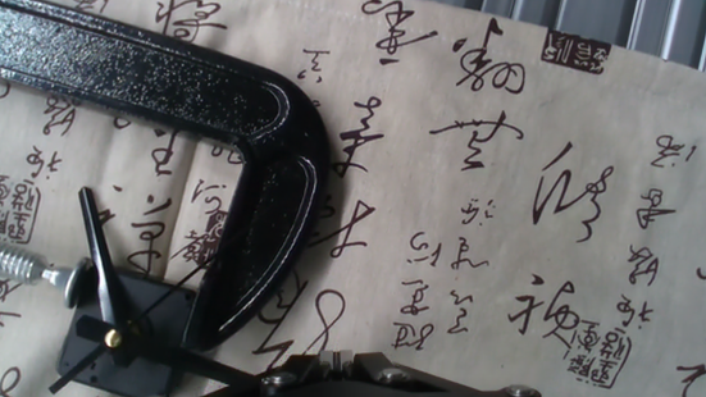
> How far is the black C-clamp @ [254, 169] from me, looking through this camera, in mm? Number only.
274
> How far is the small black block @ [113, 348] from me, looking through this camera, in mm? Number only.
253
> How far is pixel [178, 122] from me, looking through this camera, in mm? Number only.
279
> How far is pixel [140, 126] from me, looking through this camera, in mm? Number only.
291
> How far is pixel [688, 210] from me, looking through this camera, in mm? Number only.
292
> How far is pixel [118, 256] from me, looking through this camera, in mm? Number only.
284
